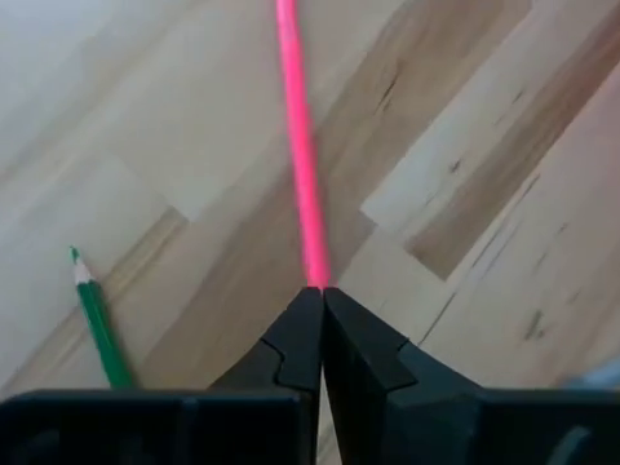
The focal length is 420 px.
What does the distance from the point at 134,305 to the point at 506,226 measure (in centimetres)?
14.5

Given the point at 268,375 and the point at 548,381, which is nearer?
the point at 268,375

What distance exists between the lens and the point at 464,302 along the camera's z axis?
0.161 m

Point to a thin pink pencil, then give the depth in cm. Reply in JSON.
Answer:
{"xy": [297, 142], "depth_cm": 16.6}

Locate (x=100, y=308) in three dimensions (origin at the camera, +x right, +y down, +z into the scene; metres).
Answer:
(-0.077, 0.028, 0.148)

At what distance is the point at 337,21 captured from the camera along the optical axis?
17.8 centimetres

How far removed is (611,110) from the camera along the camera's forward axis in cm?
18.0

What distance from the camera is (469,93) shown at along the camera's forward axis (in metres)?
0.176

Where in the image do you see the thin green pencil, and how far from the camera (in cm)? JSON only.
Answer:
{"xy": [98, 322], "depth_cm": 14.6}

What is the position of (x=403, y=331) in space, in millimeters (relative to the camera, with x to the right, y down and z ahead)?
(35, 37, 157)

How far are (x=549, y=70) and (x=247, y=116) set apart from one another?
129 mm

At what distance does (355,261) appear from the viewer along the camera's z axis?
0.160m

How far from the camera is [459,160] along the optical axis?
0.560 feet

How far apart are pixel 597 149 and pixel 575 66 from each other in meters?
0.037

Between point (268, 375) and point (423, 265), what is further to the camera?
point (423, 265)

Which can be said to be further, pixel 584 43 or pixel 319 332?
pixel 584 43

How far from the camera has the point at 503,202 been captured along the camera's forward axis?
169mm

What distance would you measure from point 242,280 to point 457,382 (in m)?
0.105

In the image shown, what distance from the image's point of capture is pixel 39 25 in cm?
16.7
